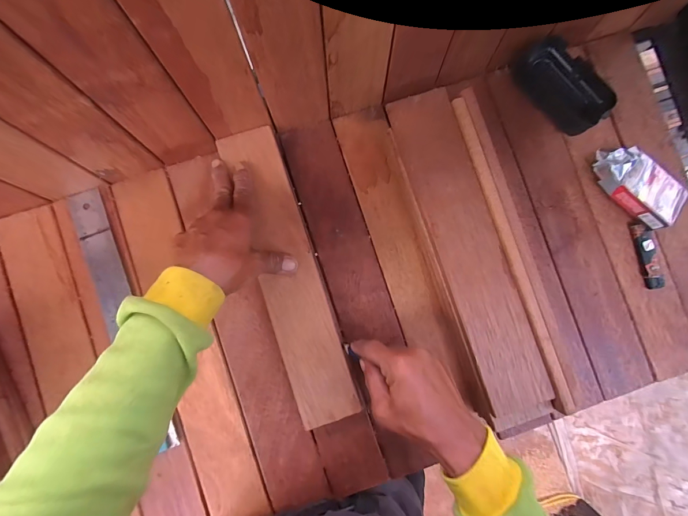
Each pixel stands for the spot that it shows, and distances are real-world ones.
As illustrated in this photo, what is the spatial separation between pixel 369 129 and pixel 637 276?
367 mm

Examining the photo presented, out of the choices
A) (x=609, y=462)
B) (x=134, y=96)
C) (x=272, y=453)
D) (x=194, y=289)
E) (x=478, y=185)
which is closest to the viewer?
(x=194, y=289)

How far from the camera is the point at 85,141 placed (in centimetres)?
31.1

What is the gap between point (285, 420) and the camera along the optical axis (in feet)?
1.212

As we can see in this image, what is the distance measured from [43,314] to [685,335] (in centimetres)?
74.1

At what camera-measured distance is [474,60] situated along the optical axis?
37.7 cm

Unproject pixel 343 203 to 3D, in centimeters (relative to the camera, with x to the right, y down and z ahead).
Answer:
(-0.1, -6.5, 39.0)

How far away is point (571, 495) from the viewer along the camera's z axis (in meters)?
1.170

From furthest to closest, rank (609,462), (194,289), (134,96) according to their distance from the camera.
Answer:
(609,462) → (134,96) → (194,289)

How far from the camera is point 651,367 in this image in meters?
0.385

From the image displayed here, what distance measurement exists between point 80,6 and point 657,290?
23.50 inches

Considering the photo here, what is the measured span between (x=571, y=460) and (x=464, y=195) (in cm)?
142.2

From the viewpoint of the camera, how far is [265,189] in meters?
0.358

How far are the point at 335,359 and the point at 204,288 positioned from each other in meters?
0.165

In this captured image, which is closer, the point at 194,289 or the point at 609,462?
the point at 194,289

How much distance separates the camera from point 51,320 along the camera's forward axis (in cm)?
36.4

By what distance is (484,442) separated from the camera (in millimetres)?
269

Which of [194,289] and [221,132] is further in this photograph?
[221,132]

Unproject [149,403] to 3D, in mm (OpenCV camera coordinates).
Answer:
(-134, 101, 226)

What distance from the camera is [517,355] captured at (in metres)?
0.326

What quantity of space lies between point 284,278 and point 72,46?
0.810 ft

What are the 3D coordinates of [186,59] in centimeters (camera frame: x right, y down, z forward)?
(-12.7, -16.0, 26.4)

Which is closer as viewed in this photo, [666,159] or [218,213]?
[218,213]
